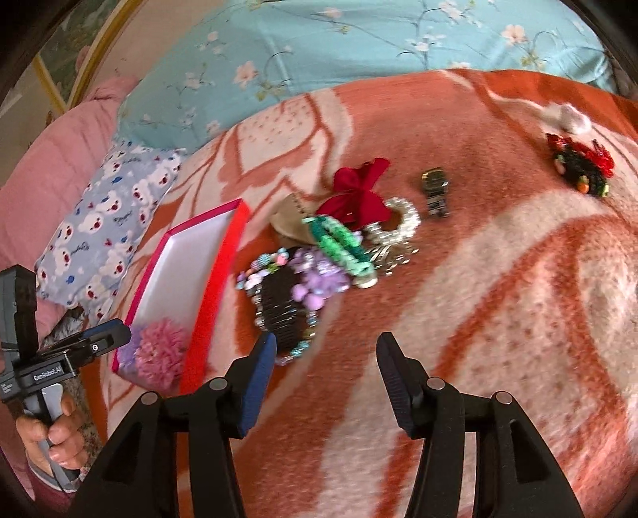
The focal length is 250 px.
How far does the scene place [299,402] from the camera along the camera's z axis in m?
0.163

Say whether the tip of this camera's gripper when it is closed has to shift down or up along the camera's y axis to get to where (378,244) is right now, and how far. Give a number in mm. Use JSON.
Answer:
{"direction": "up", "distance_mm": 63}

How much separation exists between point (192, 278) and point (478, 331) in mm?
343

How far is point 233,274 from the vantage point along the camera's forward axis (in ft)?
0.962

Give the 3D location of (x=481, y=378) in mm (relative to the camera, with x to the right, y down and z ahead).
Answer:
(92, 62, 113)

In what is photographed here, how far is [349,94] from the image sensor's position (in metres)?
0.347

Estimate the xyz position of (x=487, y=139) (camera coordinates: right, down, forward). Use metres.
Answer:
(0.197, -0.162, 0.215)

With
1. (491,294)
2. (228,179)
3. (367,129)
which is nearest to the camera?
(491,294)

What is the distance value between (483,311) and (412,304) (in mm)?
54

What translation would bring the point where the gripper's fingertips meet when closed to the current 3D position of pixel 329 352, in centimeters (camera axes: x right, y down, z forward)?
(0.3, 2.4, 5.2)

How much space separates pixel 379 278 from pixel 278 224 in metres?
0.132

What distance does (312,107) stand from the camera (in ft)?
1.253

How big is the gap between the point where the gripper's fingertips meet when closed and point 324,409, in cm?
5.9

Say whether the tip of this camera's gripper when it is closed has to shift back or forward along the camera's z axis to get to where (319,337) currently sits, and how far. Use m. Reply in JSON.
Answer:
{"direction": "forward", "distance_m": 0.068}

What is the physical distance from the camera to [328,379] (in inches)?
6.46

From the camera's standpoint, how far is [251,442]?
6.18 inches

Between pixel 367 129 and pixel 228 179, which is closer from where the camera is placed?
pixel 367 129

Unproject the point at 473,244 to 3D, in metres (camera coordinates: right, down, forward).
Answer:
(0.121, -0.024, 0.171)

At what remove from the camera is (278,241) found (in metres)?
0.296

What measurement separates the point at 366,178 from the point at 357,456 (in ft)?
0.891

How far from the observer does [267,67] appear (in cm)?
36.3

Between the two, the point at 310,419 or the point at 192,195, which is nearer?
the point at 310,419

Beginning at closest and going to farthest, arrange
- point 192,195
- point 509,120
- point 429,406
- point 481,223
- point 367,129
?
point 429,406, point 481,223, point 509,120, point 367,129, point 192,195

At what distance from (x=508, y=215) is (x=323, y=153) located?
29.5 cm

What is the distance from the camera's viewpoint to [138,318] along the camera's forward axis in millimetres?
322

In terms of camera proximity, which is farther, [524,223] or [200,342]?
[200,342]

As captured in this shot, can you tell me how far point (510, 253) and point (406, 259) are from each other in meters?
0.088
